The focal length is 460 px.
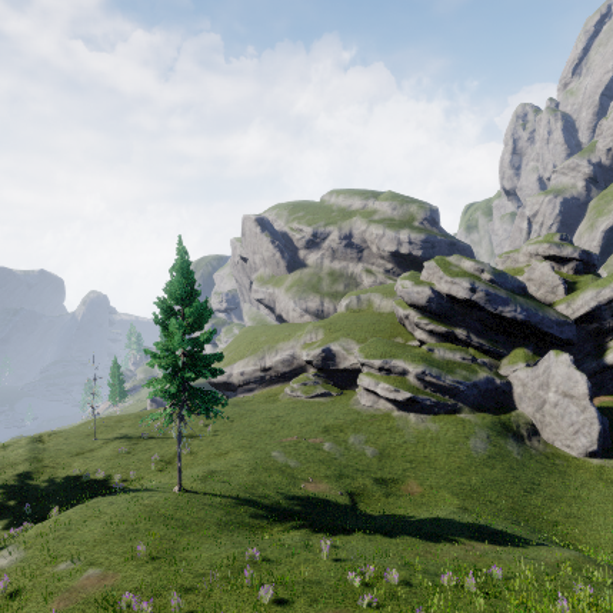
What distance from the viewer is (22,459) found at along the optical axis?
3651cm

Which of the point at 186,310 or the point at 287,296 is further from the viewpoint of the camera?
the point at 287,296

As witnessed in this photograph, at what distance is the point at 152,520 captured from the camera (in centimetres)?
2377

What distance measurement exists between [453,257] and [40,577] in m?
46.7

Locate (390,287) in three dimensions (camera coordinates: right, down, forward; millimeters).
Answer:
(12259, -2775, 66735)

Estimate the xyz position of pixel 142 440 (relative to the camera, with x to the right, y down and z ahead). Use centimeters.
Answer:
(-1439, 1169, 4035)

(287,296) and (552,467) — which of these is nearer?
(552,467)

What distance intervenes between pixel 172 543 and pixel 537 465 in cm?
3048

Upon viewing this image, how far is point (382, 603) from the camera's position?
17.4 m

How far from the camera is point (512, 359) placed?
48.1m

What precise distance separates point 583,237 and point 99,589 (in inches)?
3406

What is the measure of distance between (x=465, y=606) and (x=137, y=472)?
24750 mm

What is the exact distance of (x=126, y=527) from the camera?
74.9 ft

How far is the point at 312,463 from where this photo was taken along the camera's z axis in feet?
115

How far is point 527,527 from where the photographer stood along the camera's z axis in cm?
2993

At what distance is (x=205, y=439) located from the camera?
40.1 m

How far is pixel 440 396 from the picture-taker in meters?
45.0

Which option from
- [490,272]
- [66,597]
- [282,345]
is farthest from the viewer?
[282,345]

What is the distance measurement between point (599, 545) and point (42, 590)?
30.7 metres

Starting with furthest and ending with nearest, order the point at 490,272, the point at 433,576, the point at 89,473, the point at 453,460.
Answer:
1. the point at 490,272
2. the point at 453,460
3. the point at 89,473
4. the point at 433,576

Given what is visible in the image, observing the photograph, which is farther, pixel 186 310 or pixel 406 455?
pixel 406 455

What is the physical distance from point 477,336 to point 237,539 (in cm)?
3591

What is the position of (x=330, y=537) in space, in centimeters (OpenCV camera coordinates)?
(127, 1224, 2477)
